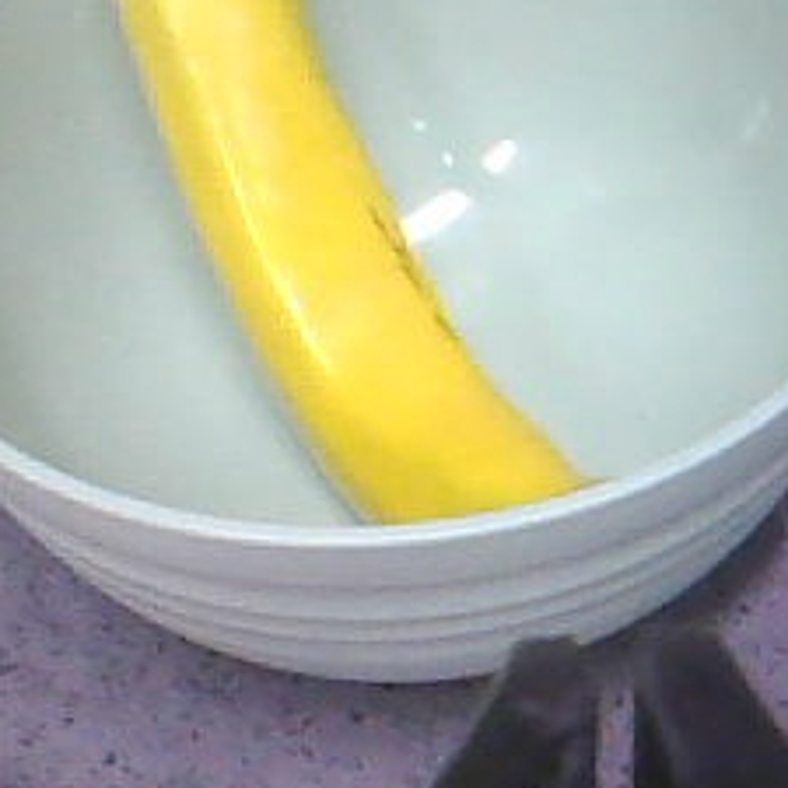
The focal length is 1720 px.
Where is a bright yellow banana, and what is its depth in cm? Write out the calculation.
Position in the image: (408, 422)
Edge pixels: (195, 209), (353, 126)
Span in the image = √((353 - 195)² + (209 - 126)²) = 178 px
Physical span ≈ 3.6 cm
Depth = focal length · physical span / span in the image = 1720 · 3.6 / 178 = 34.8 cm
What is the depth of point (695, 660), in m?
0.11
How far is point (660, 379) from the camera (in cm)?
38.0
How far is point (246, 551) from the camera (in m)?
0.25
